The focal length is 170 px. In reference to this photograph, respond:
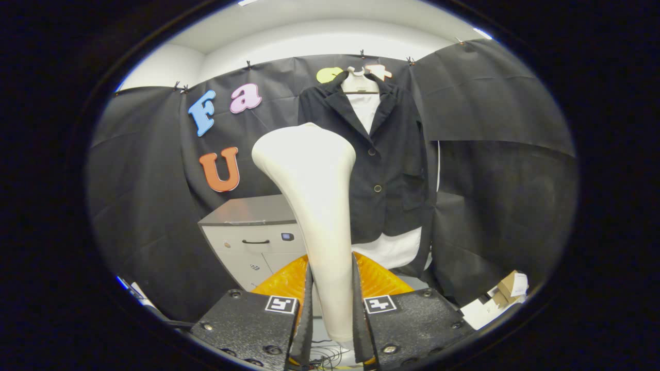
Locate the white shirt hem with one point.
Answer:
(394,250)

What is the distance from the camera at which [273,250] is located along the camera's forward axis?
1.817 ft

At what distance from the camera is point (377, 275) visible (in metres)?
0.096

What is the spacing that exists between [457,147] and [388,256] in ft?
2.603

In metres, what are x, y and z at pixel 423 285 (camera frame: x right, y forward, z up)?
(0.752, 1.016, -0.957)

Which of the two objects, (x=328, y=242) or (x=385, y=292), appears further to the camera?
(x=328, y=242)

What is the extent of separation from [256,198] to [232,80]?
3.065ft

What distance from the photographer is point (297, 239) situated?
547mm

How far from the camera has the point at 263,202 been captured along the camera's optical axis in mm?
704

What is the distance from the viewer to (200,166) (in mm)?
839

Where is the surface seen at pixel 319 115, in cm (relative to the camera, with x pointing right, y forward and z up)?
(-4.4, 44.8, 24.6)

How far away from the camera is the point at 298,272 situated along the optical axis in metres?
0.103

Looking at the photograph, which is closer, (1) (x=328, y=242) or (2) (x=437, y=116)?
(1) (x=328, y=242)

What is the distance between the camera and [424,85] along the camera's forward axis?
763mm

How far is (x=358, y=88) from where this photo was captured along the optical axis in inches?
18.44

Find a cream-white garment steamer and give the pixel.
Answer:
[314,205]

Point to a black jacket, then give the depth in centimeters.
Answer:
[384, 165], 49.7 centimeters

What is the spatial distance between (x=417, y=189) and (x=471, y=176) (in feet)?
1.748

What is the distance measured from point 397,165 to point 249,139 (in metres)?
0.828

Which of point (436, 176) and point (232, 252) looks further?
point (436, 176)

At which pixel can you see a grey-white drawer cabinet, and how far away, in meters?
(255, 234), 0.524 meters
